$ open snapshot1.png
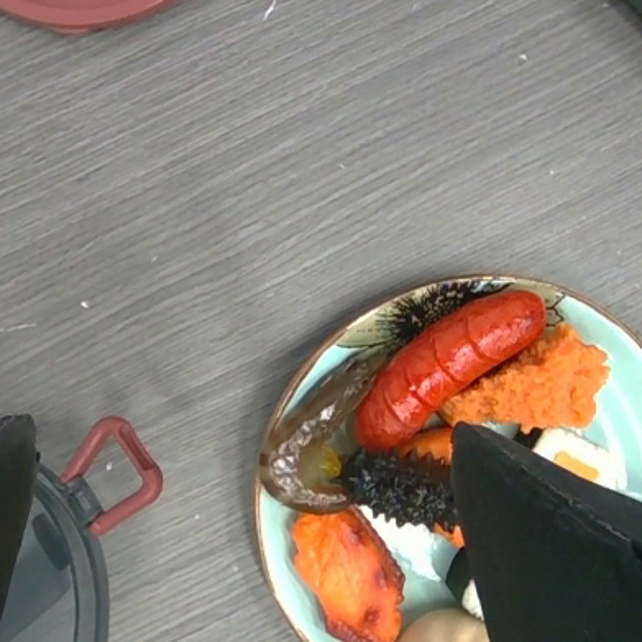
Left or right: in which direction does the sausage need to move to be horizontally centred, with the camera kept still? left
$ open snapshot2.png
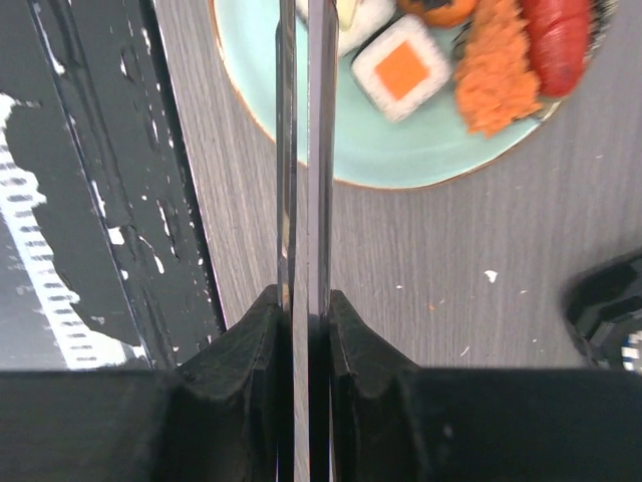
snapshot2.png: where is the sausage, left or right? right
